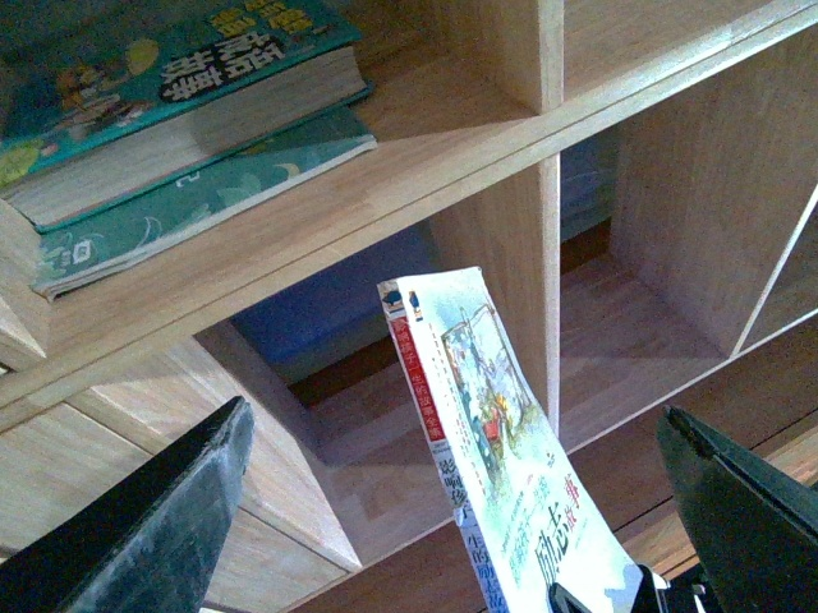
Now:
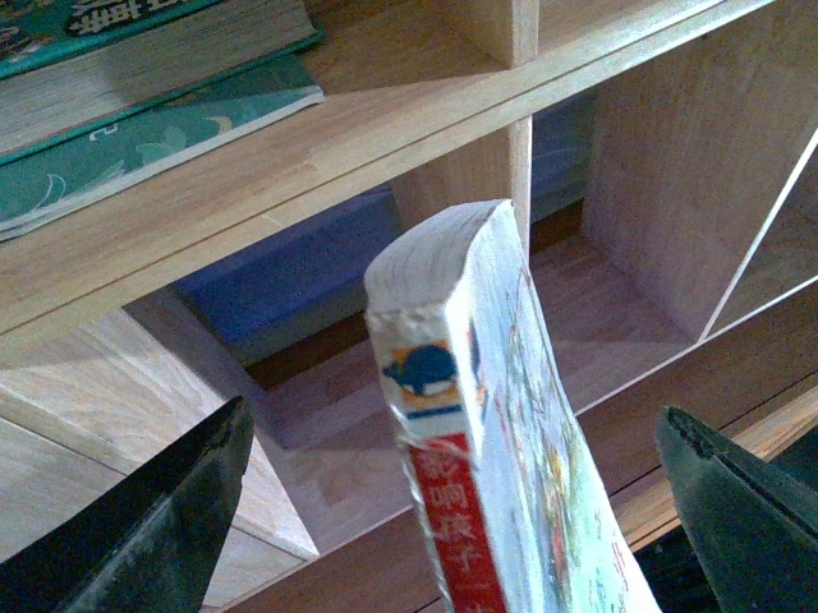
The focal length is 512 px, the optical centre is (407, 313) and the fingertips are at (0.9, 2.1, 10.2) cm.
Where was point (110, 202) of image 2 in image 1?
[199, 239]
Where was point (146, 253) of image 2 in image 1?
[230, 282]
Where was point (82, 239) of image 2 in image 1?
[178, 271]
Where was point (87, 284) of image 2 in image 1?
[182, 309]
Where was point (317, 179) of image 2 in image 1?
[373, 215]
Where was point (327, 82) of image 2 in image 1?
[379, 130]
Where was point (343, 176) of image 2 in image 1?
[395, 212]
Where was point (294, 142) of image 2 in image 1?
[353, 184]
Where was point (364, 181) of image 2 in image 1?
[413, 216]
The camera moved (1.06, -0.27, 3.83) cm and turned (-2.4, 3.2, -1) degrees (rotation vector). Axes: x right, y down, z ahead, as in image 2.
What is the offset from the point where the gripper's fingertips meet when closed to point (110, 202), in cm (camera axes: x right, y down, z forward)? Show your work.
Same point in image 1: (199, 239)
Lens distortion: small
Corrected for the turn = (199, 239) rotated by (2.4, -3.2, 1) degrees = (165, 211)
Shift in x = 165 - 110 = 55 px
Pixels from centre = 165 - 407 = -242 px
Depth = (focal length × move right - pixels from centre × move ahead) / shift = (512 × 1.06 - (-242) × 3.83) / 55 = (542.72 - (-926.86)) / 55 = 1469.58 / 55 = 26.7 cm
Right of the camera ≈ -15.7 cm
Down from the camera ≈ -5.9 cm
Offset = (right, down, depth) - fingertips = (-15.7, -5.9, 26.7) - (0.9, 2.1, 10.2) = (-16.6, -8.0, 16.5) cm
Would closing now pinch that exact spot? no
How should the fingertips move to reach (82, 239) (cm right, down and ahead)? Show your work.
Same point in image 1: (178, 271)
Lens distortion: small
Corrected for the turn = (178, 271) rotated by (2.4, -3.2, 1) degrees = (143, 243)
Shift in x = 143 - 82 = 61 px
Pixels from centre = 143 - 407 = -264 px
Depth = (focal length × move right - pixels from centre × move ahead) / shift = (512 × 1.06 - (-264) × 3.83) / 61 = (542.72 - (-1011.12)) / 61 = 1553.84 / 61 = 25.5 cm
Right of the camera ≈ -16.5 cm
Down from the camera ≈ -3.7 cm
Offset = (right, down, depth) - fingertips = (-16.5, -3.7, 25.5) - (0.9, 2.1, 10.2) = (-17.4, -5.8, 15.3) cm
Would closing now pinch that exact spot? no
